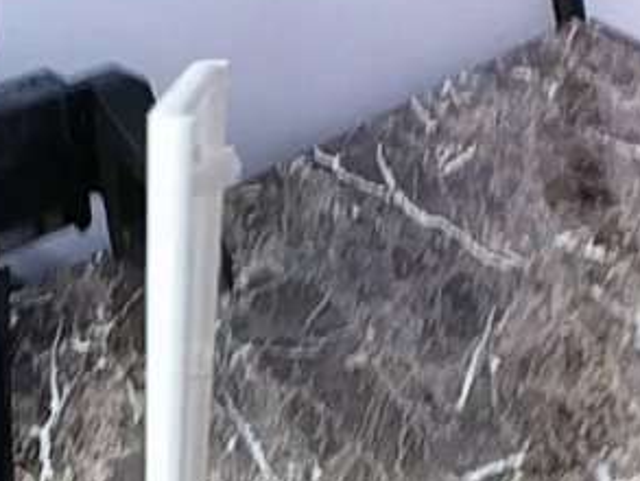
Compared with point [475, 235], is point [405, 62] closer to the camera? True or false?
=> false
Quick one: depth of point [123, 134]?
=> The camera is 22.2 centimetres from point [123, 134].
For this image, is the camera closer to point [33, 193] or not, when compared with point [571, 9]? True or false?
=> true
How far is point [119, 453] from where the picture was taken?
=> About 52.7 centimetres.
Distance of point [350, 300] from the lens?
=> Close to 58.5 centimetres.
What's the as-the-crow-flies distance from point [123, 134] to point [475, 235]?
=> It comes to 42.2 centimetres.
